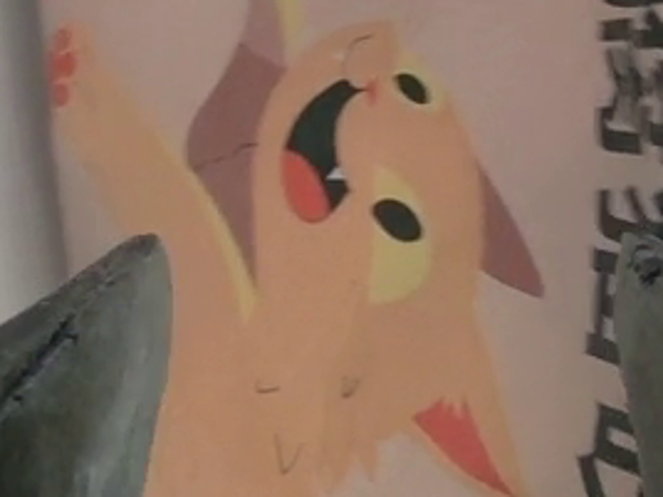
[INFO] camera range to point (322,35): 18.9 cm.
[INFO] point (152,317) camera distance: 13.8 cm.
[INFO] camera range to point (238,443): 22.5 cm.
[INFO] range to point (112,317): 11.8 cm.
[INFO] farther from viewpoint point (441,424) vs point (535,169): Point (441,424).
[INFO] distance from camera to point (431,293): 18.6 cm.
[INFO] Euclidean distance point (238,443) to point (431,293): 6.2 cm.
